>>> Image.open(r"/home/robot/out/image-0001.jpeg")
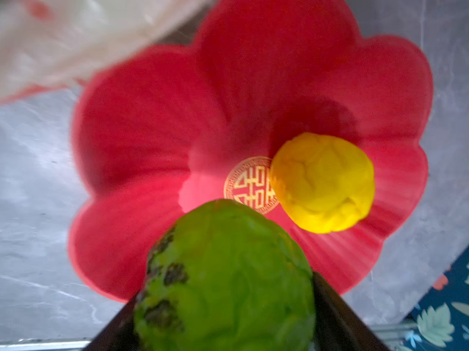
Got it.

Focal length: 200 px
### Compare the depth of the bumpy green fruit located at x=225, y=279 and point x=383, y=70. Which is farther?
point x=383, y=70

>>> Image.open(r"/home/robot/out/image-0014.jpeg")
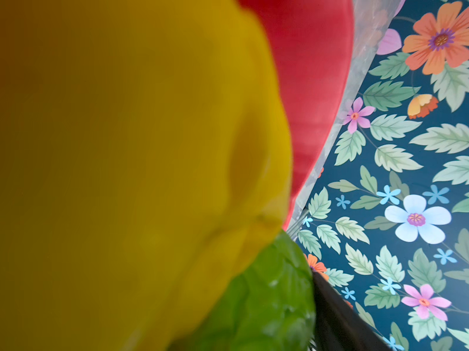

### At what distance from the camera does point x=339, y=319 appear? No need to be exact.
approx. 7 cm

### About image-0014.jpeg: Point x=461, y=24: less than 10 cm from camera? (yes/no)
no

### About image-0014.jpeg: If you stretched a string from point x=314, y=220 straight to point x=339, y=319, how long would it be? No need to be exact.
approx. 43 cm

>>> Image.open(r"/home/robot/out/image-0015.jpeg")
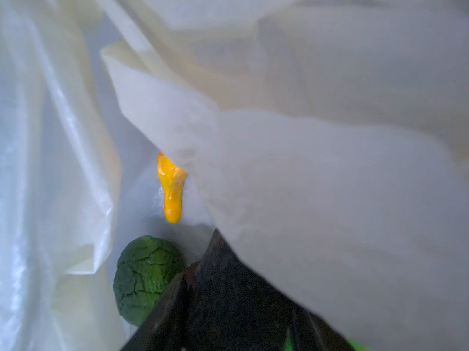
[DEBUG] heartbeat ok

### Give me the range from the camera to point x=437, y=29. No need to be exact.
approx. 9 cm

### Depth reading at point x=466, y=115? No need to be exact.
approx. 9 cm

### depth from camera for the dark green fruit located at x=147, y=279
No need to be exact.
approx. 15 cm

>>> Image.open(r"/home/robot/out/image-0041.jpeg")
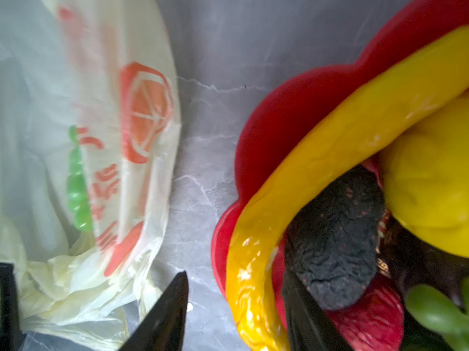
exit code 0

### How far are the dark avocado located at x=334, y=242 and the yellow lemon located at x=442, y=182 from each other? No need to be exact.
approx. 5 cm

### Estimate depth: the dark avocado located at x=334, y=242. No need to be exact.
approx. 11 cm

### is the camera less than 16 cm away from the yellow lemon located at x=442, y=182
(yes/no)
yes

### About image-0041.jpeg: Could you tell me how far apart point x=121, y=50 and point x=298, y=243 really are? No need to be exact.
approx. 13 cm

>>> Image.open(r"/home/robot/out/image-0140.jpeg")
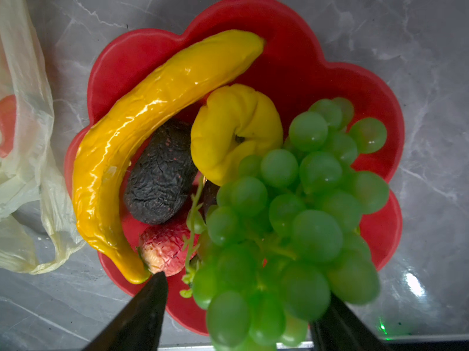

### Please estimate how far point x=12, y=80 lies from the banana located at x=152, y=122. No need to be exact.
approx. 11 cm

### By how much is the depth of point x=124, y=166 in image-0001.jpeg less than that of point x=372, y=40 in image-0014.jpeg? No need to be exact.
13 cm

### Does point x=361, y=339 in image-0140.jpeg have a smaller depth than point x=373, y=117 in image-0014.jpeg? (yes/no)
yes

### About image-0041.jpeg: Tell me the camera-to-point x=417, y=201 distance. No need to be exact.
approx. 9 cm

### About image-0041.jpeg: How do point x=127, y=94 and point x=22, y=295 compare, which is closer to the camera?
point x=127, y=94

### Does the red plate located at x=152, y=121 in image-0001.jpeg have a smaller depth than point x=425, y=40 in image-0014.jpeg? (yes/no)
yes

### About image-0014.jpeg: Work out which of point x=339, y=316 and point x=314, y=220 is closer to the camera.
point x=339, y=316

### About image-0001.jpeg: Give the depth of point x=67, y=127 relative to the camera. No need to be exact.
approx. 13 cm

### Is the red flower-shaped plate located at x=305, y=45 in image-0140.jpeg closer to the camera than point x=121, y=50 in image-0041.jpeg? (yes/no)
no

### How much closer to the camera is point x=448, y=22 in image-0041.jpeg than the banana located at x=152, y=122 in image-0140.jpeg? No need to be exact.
5 cm

